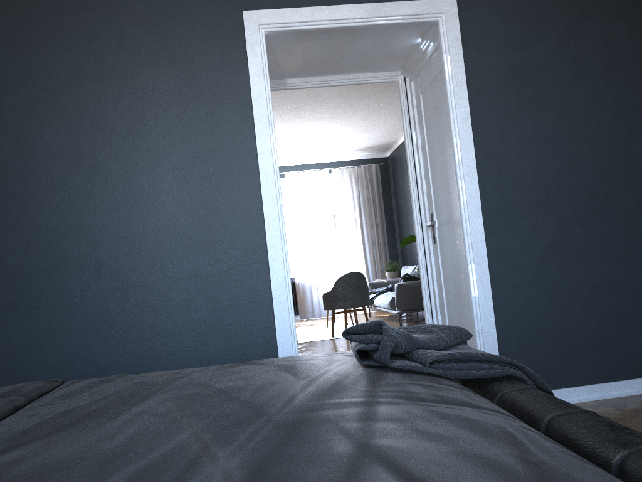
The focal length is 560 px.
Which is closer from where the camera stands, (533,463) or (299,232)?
(533,463)

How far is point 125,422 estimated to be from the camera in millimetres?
1067

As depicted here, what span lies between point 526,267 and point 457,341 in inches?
64.8

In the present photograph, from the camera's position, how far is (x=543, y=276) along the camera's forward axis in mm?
3066

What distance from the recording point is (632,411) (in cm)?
277

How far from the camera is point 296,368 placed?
138cm

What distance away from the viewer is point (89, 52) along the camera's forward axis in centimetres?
290

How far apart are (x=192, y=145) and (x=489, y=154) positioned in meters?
1.61

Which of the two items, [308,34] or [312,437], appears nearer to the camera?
[312,437]

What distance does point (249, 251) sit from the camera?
9.59ft

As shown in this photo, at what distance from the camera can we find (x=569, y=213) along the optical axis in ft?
10.2

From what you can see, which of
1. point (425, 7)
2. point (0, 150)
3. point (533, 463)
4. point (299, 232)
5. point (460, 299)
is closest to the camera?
point (533, 463)

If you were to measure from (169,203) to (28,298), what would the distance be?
0.85 m

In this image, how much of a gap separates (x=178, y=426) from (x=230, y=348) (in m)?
1.93

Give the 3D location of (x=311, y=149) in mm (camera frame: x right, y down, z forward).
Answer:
(-159, -1760, 9716)

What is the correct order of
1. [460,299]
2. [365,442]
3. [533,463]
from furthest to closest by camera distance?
[460,299]
[365,442]
[533,463]

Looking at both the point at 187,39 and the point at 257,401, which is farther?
the point at 187,39

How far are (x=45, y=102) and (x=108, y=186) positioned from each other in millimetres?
537

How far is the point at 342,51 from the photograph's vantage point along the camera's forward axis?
3.53 m

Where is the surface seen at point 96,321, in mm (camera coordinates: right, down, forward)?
(-1146, 365, 2833)

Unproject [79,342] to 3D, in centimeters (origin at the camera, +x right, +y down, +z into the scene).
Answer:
(-123, 47, 282)

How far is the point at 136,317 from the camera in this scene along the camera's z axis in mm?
2853

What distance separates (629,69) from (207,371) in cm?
296
